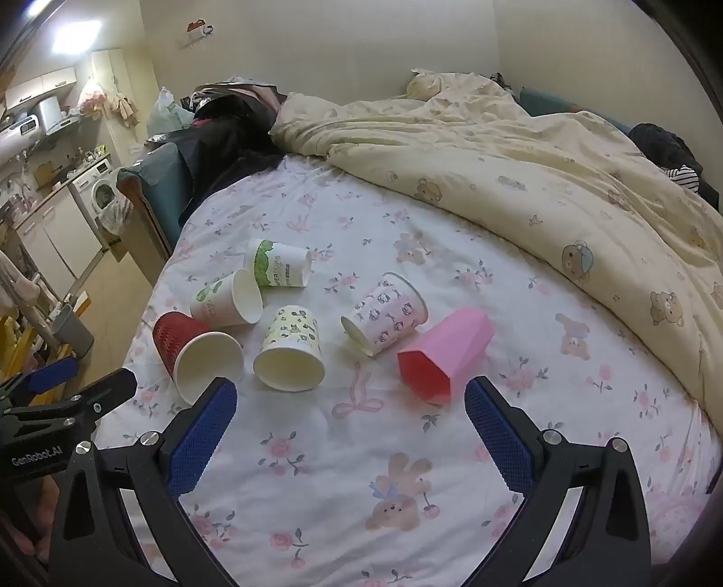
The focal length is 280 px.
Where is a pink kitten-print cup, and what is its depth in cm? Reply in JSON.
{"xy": [392, 308], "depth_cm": 26.8}
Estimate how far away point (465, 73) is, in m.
0.940
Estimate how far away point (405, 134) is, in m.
0.615
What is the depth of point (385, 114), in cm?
96.0
